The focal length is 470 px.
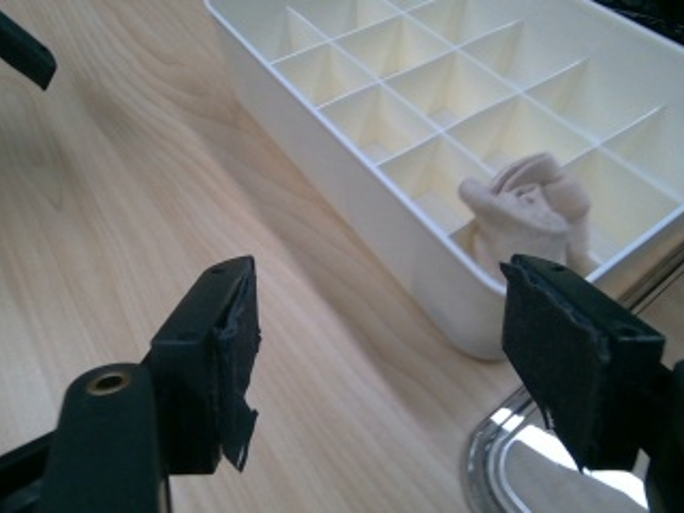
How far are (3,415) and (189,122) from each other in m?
0.220

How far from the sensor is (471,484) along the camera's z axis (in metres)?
0.204

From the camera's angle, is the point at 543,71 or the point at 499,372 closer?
the point at 499,372

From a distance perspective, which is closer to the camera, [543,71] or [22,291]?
[22,291]

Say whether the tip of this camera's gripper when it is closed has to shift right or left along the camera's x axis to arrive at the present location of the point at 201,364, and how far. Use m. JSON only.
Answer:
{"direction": "left", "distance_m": 0.029}

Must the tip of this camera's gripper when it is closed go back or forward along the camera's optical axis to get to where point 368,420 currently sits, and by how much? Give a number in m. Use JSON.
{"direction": "forward", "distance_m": 0.108}

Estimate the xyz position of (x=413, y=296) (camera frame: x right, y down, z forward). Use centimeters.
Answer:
(3.9, 2.1, 25.1)

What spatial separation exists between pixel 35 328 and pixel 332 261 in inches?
6.52

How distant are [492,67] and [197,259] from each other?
0.252m

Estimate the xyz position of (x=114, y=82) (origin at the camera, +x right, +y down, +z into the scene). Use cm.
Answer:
(-18.5, -14.2, 37.5)

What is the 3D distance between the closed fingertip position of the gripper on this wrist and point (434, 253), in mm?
90

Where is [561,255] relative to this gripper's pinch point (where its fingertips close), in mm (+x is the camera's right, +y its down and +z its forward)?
(87, -7, 90)

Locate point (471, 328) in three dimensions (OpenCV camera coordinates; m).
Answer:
(0.059, 0.033, 0.211)

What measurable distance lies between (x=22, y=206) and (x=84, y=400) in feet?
0.977

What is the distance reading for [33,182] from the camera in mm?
311

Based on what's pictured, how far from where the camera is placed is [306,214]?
29.2 cm

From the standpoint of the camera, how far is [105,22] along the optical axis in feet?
1.404

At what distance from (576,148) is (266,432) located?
0.751ft

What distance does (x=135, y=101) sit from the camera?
360 millimetres

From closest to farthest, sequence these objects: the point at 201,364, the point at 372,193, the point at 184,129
1. the point at 201,364
2. the point at 372,193
3. the point at 184,129

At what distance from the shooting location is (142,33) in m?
0.417

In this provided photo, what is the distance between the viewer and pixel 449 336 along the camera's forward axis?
9.37 inches

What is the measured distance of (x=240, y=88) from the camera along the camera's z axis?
32.7cm

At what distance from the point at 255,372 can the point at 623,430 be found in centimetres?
18.9

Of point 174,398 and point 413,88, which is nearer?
point 174,398

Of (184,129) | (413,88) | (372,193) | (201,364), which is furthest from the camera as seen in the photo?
(184,129)

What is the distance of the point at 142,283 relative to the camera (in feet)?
0.869
